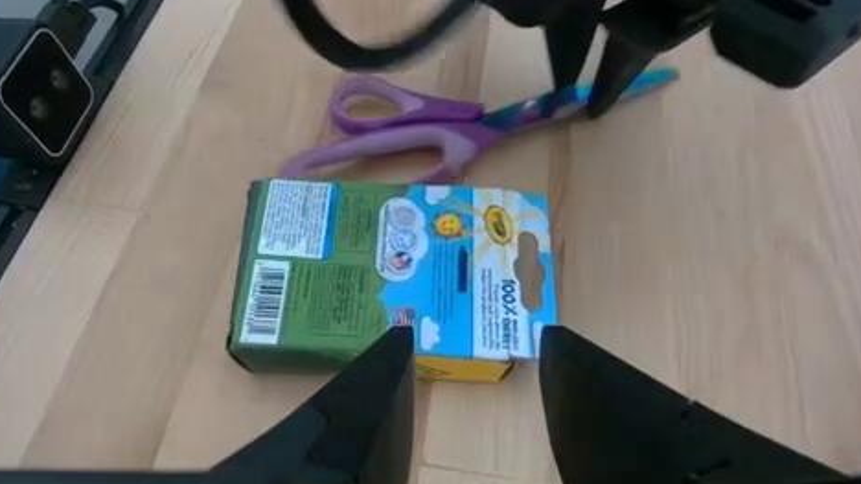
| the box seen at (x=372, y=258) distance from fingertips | 12 cm |
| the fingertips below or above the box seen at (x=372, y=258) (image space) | below |
